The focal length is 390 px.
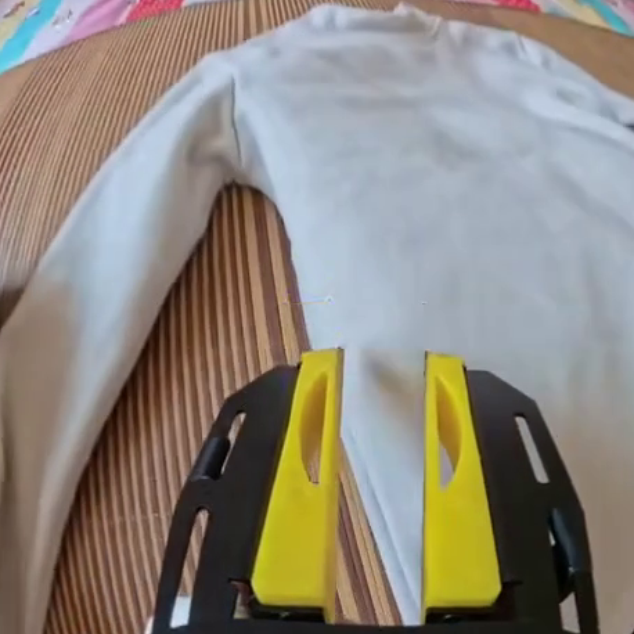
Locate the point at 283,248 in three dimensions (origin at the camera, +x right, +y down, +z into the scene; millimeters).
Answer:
(-24, -48, 275)

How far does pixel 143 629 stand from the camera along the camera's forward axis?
16.9 cm

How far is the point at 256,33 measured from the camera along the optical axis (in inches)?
17.46

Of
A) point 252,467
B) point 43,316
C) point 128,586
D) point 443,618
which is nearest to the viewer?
point 443,618

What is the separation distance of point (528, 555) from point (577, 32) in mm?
853

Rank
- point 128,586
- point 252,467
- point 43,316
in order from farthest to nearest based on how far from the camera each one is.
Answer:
point 43,316 → point 128,586 → point 252,467

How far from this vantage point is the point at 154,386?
0.778ft

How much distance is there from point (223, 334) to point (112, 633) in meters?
0.20

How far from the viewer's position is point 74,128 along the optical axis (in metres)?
0.37

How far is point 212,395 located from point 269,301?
0.07 meters

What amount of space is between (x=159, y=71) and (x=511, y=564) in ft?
1.78

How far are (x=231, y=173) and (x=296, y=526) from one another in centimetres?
28.3

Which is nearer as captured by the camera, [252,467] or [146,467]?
[252,467]

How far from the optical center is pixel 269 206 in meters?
0.29

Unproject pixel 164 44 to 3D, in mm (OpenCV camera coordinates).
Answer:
(-218, -367, 447)

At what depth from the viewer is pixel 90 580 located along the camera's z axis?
0.608 ft

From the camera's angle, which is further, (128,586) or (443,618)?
(128,586)

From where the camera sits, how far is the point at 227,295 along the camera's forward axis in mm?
264

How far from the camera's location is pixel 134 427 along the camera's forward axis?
0.23 meters

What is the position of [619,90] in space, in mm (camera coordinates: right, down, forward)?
(424, -356, 412)

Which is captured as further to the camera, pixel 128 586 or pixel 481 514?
pixel 128 586

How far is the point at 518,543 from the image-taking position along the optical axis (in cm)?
5.9

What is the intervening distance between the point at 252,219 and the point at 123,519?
221 mm
